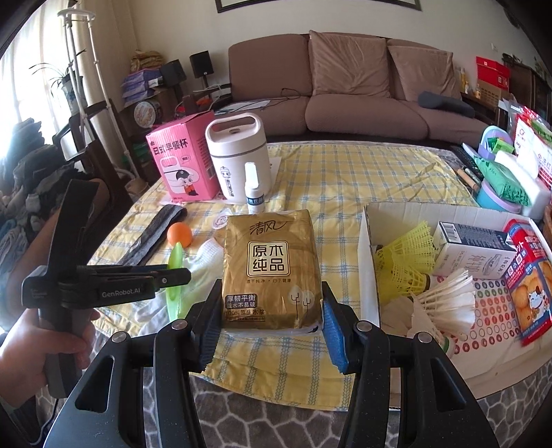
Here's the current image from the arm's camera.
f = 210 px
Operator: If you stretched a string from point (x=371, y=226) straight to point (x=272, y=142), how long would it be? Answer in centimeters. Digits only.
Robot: 89.9
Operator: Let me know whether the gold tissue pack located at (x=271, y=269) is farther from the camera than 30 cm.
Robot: no
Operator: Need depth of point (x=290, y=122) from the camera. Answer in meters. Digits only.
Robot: 0.946
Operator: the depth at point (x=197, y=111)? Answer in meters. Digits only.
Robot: 1.045
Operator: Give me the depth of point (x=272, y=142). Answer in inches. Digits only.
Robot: 39.8
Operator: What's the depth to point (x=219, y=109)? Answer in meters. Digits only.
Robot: 1.176
